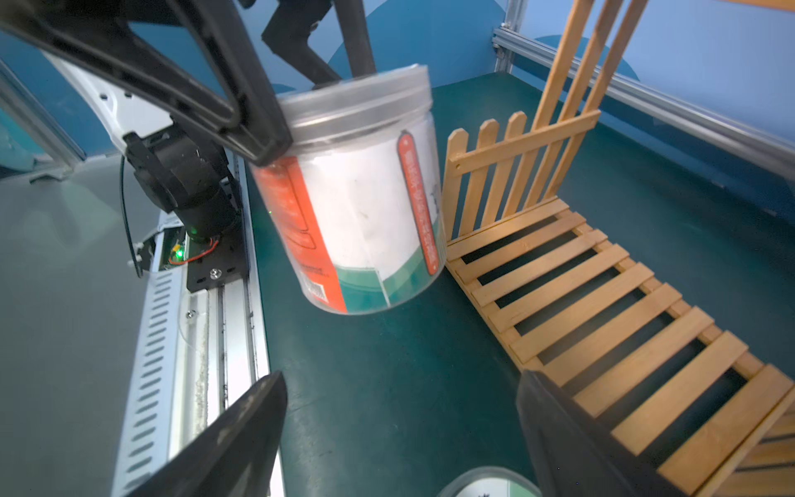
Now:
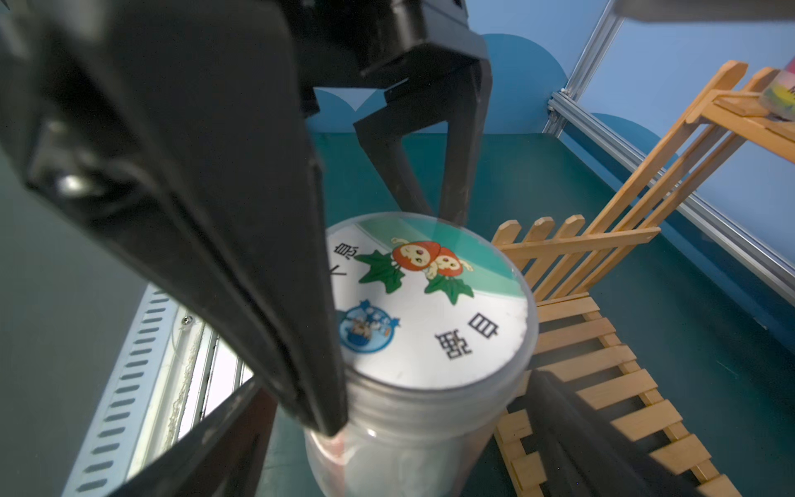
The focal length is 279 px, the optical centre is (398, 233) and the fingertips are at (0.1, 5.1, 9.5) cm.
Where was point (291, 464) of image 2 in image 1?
[315, 401]
